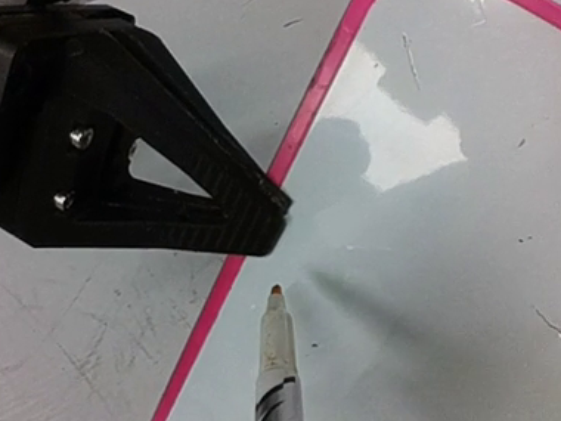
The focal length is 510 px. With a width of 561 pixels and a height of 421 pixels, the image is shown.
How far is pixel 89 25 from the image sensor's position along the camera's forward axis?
129mm

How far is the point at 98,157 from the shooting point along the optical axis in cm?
14.0

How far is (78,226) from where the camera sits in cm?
14.2

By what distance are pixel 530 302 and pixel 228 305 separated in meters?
0.10

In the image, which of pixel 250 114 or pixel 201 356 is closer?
pixel 201 356

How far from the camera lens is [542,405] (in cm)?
13.2

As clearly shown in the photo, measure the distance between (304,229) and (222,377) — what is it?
0.07 metres

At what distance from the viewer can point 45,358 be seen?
30.2 cm

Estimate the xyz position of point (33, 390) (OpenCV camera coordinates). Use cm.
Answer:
(-16.0, 11.6, 28.9)

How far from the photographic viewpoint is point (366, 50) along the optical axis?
0.13m

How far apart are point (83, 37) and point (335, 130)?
0.241 ft

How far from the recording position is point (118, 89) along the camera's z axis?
0.12 m

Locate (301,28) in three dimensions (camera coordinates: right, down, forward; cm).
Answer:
(2.3, -19.2, 51.6)

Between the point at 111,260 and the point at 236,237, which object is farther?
the point at 111,260

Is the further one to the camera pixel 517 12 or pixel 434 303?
pixel 434 303

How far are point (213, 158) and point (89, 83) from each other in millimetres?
39

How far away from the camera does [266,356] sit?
0.358ft

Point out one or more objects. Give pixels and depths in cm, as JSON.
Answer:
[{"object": "silver-white marker", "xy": [276, 392], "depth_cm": 9.7}]
